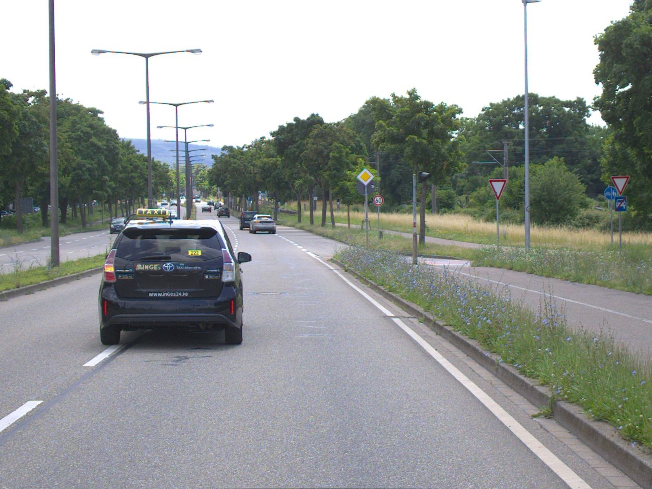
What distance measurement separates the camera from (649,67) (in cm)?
4964

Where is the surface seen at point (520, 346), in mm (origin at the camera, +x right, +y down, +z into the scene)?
(1945, 1014, 13963)

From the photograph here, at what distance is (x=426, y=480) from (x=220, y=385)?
4.98 metres

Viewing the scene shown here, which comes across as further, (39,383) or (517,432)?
(39,383)

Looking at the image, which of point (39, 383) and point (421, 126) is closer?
point (39, 383)

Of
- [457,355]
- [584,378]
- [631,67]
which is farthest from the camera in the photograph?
[631,67]

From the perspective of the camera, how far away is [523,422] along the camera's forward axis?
1079cm

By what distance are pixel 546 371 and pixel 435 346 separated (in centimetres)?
476

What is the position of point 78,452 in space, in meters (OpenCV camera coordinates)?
(-1.65, 1.38, 9.29)

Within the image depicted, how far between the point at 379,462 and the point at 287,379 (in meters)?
4.79

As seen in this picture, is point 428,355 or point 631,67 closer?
point 428,355

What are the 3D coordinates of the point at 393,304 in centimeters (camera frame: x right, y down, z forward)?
(127, 112, 2641)

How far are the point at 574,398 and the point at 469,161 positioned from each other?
60.1 meters

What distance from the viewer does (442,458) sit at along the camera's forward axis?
29.8 feet

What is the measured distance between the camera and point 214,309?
52.2ft

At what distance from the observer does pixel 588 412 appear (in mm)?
10392

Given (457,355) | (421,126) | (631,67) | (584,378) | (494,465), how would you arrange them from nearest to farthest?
1. (494,465)
2. (584,378)
3. (457,355)
4. (631,67)
5. (421,126)

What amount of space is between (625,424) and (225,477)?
9.17 ft

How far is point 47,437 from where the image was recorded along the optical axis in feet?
32.4

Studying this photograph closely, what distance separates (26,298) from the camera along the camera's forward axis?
27.2m

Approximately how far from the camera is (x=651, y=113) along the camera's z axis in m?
52.0

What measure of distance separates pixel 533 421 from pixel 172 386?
3.67 meters

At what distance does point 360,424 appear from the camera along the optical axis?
10.6 metres
